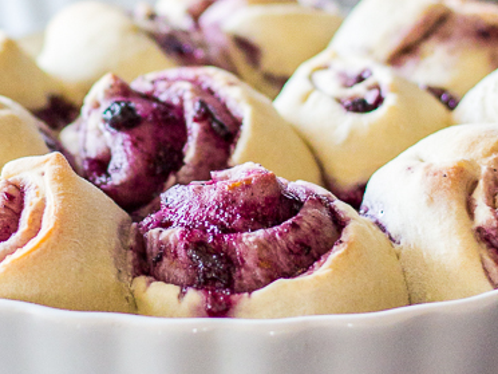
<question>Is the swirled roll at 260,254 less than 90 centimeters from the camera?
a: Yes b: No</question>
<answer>a</answer>
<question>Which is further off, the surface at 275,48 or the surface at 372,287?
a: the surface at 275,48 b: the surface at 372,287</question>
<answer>a</answer>
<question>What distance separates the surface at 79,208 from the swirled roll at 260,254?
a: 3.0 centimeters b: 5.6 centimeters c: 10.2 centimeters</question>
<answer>b</answer>
